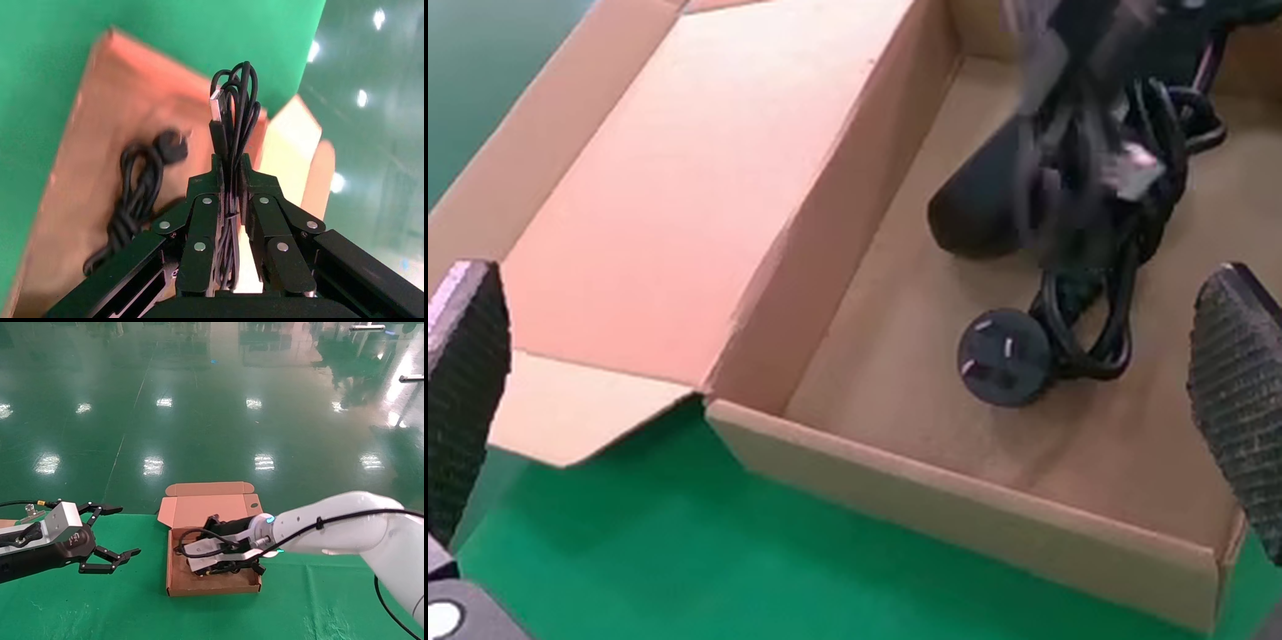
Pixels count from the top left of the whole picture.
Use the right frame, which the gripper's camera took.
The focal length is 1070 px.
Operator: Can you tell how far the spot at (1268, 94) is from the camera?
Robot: 440 mm.
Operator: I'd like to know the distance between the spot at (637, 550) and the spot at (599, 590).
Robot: 20 mm.
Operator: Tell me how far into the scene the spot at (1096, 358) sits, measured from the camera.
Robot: 381 mm.
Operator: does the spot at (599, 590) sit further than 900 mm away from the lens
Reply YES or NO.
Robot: NO.
